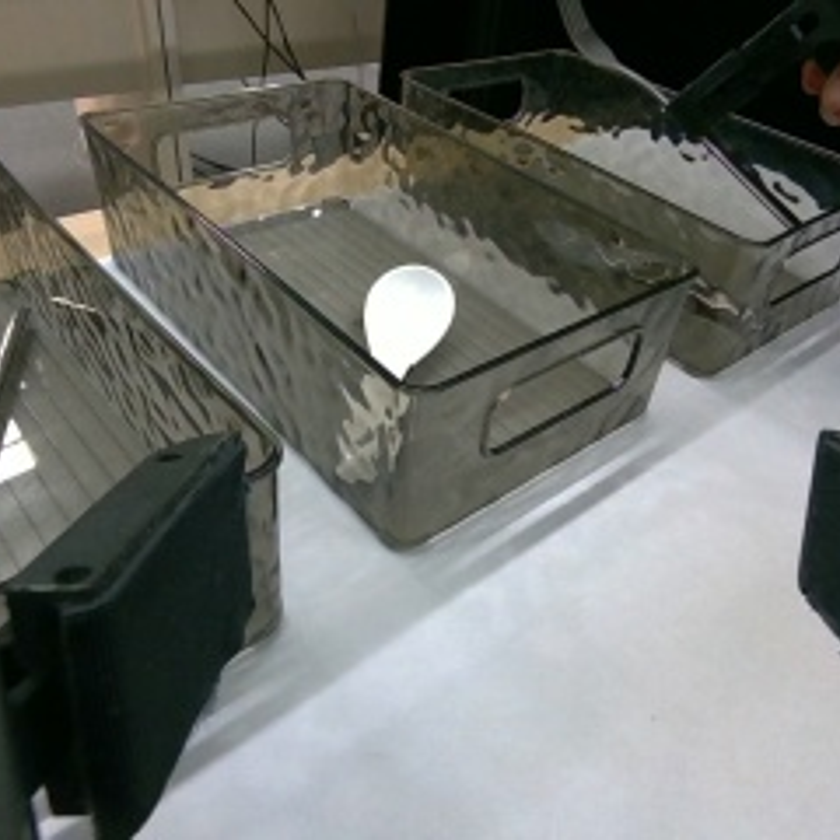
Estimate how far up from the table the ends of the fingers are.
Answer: 0.140 m
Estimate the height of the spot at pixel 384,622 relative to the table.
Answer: 0.000 m
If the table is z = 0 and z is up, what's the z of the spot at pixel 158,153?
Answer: 0.053 m
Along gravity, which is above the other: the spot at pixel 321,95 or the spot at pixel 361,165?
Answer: the spot at pixel 321,95
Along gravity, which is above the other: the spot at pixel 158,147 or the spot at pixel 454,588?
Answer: the spot at pixel 158,147
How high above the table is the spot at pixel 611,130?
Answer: 0.041 m
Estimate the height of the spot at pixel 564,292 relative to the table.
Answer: 0.032 m
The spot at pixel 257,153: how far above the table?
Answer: 0.043 m
